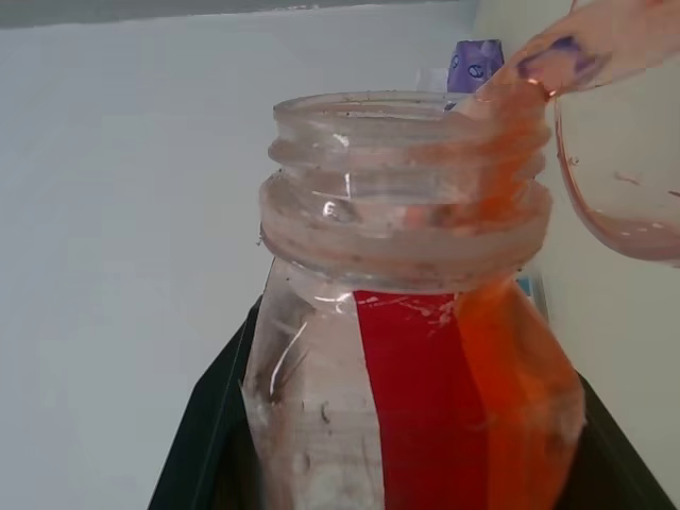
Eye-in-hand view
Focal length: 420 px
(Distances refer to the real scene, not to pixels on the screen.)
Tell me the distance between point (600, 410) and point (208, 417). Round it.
~7cm
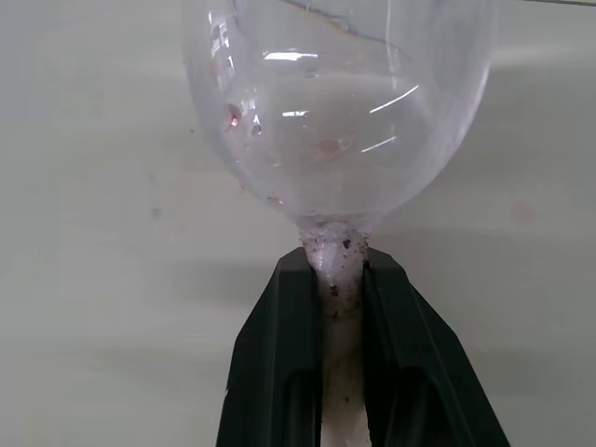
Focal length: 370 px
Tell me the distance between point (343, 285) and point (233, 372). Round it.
~3cm
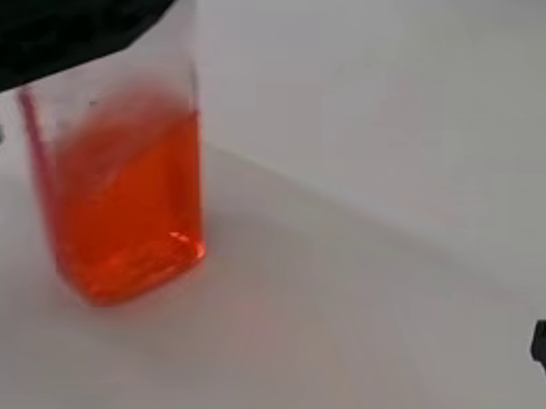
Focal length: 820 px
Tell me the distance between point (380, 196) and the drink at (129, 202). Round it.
~11cm
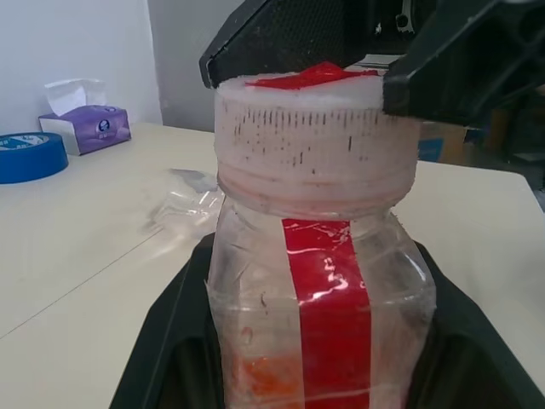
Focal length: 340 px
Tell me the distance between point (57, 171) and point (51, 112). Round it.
~16cm
